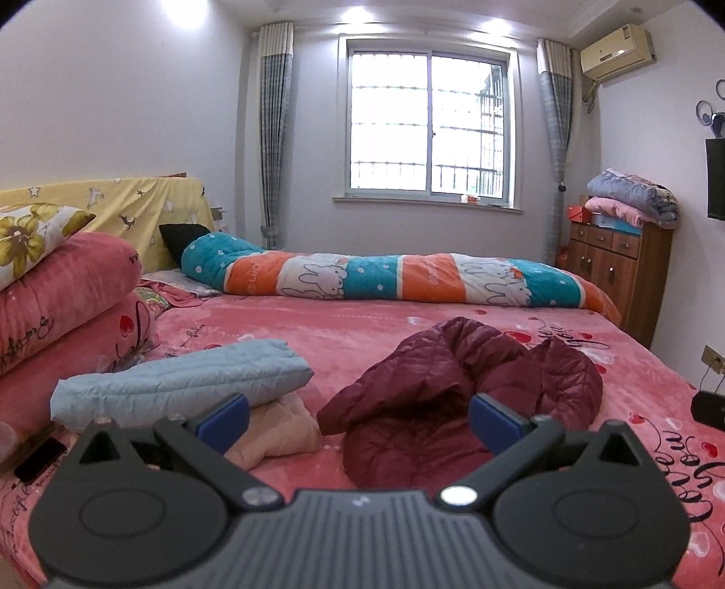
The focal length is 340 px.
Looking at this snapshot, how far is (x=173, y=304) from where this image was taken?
1.105 meters

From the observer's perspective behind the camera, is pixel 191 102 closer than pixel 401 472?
No

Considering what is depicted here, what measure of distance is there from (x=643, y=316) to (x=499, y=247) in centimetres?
128.8

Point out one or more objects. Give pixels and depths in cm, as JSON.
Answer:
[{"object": "folded light blue garment", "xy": [181, 381], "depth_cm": 44.5}, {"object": "rolled rabbit-print quilt", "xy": [408, 281], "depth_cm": 124.8}, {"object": "dark red puffer jacket", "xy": [458, 399], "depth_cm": 41.4}, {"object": "pink bed cover", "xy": [363, 326], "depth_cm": 100.1}]

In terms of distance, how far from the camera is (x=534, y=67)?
6.292 ft

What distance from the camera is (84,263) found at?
19.64 inches

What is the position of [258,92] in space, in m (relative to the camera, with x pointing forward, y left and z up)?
(2.195, 0.820, 1.835)

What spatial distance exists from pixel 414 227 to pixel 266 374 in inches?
89.08

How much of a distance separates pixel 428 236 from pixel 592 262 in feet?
4.152

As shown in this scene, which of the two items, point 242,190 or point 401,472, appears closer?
point 401,472

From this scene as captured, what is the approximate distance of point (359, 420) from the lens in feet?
1.534

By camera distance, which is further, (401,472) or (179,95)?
(179,95)

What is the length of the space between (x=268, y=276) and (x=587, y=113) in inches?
107.81

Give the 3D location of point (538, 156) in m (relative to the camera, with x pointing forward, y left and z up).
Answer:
(2.191, -1.424, 1.294)

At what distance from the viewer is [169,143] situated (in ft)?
5.157

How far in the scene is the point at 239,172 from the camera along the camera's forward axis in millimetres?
2409

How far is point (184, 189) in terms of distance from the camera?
1.553m

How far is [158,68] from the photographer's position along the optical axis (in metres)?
1.261
